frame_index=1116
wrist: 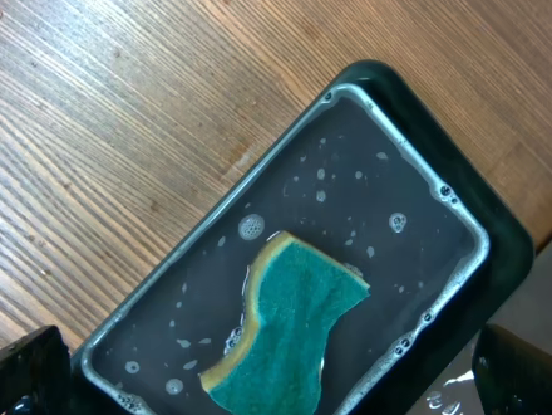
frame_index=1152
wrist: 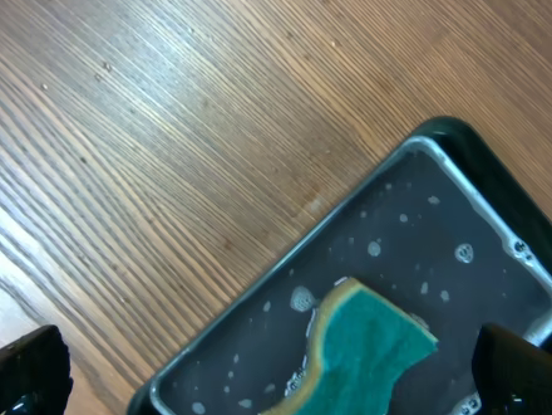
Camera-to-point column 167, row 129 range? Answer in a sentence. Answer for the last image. The camera is 26 cm from point column 167, row 129.
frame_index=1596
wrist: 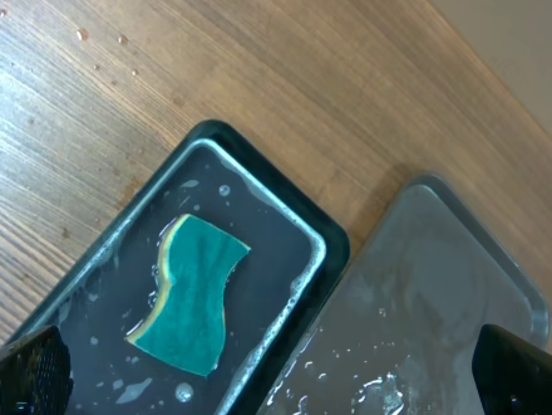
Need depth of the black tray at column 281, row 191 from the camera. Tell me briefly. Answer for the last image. Somewhere near 40 cm.
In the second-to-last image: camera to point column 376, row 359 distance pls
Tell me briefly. 25 cm from the camera.
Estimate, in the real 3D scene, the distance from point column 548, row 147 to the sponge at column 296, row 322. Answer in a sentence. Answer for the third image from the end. They're about 24 cm apart.
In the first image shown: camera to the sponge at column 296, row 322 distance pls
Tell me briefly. Approximately 25 cm.
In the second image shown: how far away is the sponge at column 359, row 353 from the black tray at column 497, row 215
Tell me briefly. Estimated: 13 cm.
